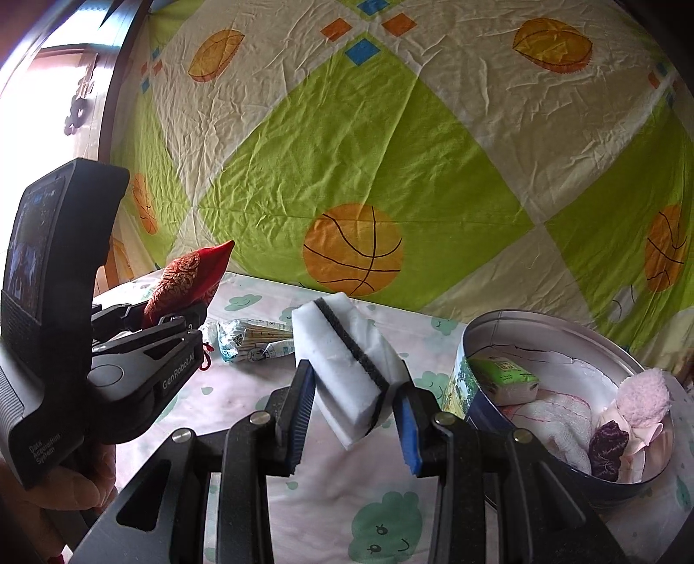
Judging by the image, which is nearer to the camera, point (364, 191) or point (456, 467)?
point (456, 467)

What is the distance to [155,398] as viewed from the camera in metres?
0.08

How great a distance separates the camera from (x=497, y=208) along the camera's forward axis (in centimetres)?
28.5

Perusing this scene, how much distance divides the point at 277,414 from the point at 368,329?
5.0 cm

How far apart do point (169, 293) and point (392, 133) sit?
0.30 meters

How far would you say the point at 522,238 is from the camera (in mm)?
297

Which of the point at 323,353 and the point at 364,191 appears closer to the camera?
the point at 323,353

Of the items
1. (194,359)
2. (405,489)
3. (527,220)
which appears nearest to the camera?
(194,359)

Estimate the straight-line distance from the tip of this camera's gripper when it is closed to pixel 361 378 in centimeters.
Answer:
3.7

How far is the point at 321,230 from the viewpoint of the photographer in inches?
14.47

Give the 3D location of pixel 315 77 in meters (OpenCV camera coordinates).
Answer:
(-0.049, -0.308, 0.274)

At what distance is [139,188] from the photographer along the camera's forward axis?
1.575 feet

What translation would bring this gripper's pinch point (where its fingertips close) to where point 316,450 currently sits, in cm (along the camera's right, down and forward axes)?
(-2.6, 7.9, 4.8)

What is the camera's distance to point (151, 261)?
1.979ft

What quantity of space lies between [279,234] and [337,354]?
33.3 cm

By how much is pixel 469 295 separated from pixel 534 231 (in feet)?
0.45

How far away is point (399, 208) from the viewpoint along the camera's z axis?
1.053ft

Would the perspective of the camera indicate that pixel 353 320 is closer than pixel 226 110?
Yes

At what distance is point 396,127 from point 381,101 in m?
0.04

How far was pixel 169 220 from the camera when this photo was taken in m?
0.47

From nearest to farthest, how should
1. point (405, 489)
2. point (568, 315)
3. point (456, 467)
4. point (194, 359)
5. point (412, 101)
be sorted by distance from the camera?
1. point (456, 467)
2. point (194, 359)
3. point (405, 489)
4. point (412, 101)
5. point (568, 315)

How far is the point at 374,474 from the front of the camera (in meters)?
0.16

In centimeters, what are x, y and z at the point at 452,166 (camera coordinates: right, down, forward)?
(12.4, -16.0, 27.7)

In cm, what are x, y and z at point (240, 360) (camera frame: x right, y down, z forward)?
(-11.3, 6.4, 25.5)

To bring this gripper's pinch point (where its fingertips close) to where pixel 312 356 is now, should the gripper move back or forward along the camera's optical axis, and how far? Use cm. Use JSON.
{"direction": "back", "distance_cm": 2.3}

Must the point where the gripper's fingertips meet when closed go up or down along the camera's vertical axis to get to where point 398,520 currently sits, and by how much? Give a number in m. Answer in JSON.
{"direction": "down", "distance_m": 0.107}

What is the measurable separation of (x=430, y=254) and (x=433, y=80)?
0.24 meters
